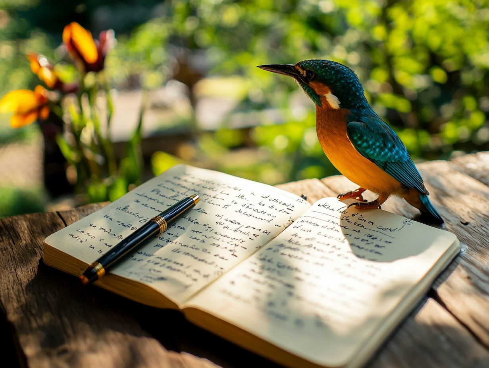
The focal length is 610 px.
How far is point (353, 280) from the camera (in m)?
0.39
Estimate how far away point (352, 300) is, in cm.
37.8
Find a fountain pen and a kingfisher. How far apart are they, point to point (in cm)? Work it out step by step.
Fountain pen: pixel (137, 239), depth: about 42.7 cm
Kingfisher: pixel (357, 137), depth: about 46.3 cm
Difference across the image: about 17.6 cm
Depth difference = 46.3 - 42.7 = 3.6 cm
Total distance = sqrt(difference across the image^2 + depth difference^2) = sqrt(17.6^2 + 3.6^2) = 18.0 cm
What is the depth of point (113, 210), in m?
0.48
